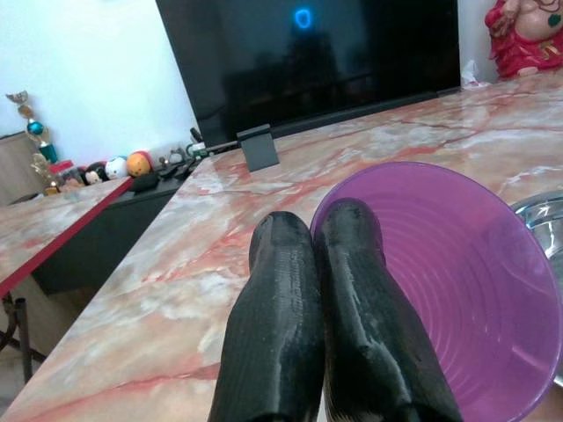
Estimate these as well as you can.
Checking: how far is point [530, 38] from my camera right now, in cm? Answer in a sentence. The distance from the camera to point [530, 38] is 125.9 cm.
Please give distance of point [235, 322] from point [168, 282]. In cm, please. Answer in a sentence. As the crow flies, point [235, 322] to point [168, 282] is 37.7 cm.
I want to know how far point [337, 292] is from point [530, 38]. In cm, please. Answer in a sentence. The real-world distance between point [337, 292] and point [530, 38] is approximately 160.1 cm.
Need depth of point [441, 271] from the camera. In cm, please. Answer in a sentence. The camera is separated from point [441, 271] by 12.6 cm.
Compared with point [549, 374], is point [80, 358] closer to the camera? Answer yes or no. no
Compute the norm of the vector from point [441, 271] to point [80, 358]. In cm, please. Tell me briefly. Straight-line distance, point [441, 271] to point [80, 358]: 34.3 cm.
